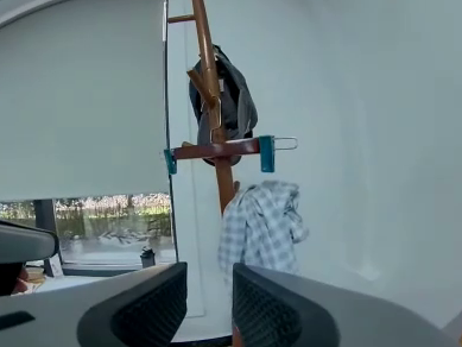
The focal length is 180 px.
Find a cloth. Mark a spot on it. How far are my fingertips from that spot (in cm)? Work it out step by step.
Where the fingertips would meet: pixel (196, 265), depth: about 10.7 cm
Cloth: pixel (263, 227), depth: about 28.6 cm
Ahead = object depth - fingertip depth = 28.6 - 10.7 = 17.9 cm
Right of the fingertips: about 9.9 cm
Down from the fingertips: about 2.4 cm
Total distance = sqrt(ahead^2 + right^2 + down^2) = sqrt(17.9^2 + 9.9^2 + 2.4^2) = 20.6 cm
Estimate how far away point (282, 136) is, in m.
0.872
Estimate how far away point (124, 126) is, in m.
0.958
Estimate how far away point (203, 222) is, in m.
0.808
